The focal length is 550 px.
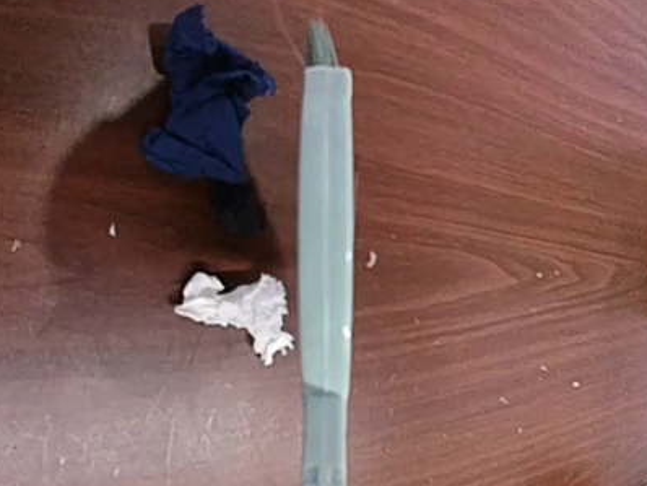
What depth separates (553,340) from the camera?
384 millimetres

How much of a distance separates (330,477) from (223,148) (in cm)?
14.7

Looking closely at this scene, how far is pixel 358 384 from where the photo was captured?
284 millimetres

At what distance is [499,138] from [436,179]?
0.061 m

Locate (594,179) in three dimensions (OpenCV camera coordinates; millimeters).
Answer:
(210, -51, 388)

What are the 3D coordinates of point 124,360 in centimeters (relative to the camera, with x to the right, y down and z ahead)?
(-8.3, 4.9, 21.5)

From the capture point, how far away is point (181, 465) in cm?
23.4

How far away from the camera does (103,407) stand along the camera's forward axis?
0.212 metres

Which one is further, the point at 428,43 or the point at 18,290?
the point at 428,43

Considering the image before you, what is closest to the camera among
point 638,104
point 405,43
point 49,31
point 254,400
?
point 49,31

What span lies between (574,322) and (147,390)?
1.070 feet

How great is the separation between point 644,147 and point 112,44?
0.443 m

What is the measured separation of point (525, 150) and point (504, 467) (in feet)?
0.763

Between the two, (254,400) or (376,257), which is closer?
(254,400)

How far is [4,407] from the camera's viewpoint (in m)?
0.188

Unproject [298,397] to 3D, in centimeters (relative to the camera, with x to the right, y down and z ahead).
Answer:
(-1.3, 7.7, 26.5)

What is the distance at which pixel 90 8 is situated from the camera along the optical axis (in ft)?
0.622

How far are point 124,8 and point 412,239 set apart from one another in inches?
7.23

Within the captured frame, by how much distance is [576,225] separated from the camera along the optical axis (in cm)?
38.2

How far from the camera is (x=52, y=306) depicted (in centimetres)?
19.7

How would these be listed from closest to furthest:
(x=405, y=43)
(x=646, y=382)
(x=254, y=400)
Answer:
1. (x=254, y=400)
2. (x=405, y=43)
3. (x=646, y=382)

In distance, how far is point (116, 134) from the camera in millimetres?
203
